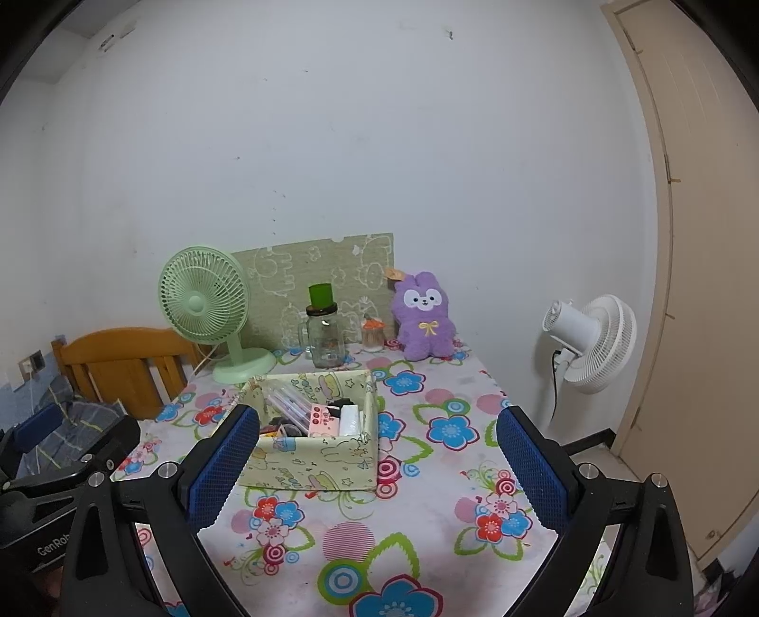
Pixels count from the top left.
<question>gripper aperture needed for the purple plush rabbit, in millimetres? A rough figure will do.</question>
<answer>118 mm</answer>
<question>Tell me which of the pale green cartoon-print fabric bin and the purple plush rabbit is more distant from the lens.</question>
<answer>The purple plush rabbit</answer>
